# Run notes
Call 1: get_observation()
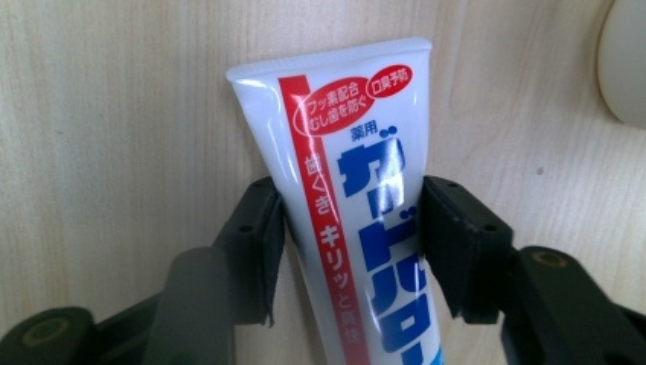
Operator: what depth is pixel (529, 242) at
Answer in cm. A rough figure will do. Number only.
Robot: 15
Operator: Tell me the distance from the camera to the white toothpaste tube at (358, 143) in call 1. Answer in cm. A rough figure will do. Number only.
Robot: 8
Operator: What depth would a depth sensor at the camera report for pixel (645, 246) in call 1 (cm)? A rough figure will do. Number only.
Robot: 17
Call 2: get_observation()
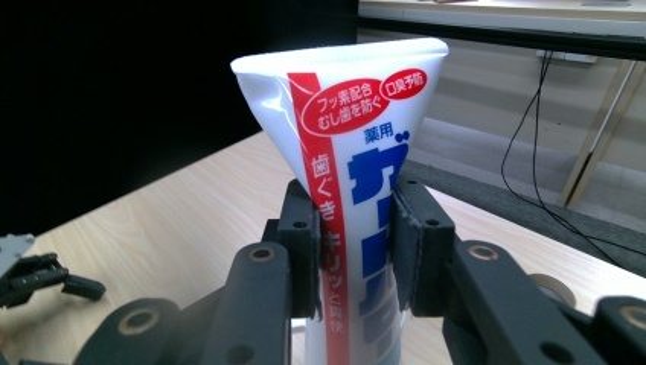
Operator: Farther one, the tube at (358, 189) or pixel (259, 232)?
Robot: pixel (259, 232)
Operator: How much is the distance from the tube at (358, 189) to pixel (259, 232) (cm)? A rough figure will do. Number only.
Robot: 38
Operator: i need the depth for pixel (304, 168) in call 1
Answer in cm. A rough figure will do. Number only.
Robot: 8
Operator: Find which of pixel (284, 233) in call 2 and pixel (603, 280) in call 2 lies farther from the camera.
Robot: pixel (603, 280) in call 2
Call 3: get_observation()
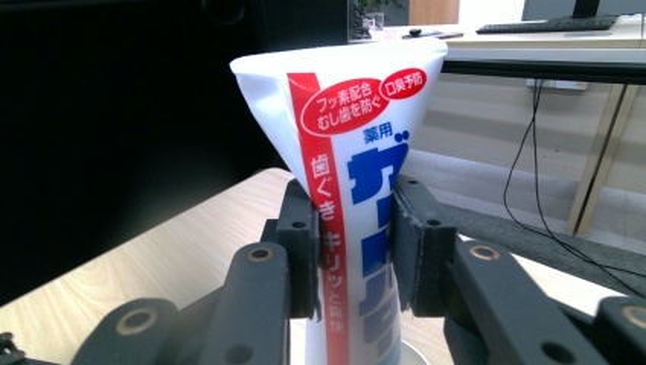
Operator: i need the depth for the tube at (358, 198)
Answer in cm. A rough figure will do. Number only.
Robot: 9
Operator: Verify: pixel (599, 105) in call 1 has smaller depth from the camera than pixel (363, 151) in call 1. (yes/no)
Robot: No
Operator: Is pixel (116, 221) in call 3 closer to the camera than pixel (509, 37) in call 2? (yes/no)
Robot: Yes
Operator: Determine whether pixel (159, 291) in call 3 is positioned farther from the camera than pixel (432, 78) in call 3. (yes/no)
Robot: Yes
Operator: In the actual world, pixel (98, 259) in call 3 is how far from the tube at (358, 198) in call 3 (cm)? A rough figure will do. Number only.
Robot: 53
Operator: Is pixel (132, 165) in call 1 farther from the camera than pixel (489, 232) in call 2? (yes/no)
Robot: No
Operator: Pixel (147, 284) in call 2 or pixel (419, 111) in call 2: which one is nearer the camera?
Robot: pixel (419, 111) in call 2
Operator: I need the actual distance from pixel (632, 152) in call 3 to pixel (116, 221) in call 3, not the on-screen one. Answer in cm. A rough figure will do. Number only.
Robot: 154
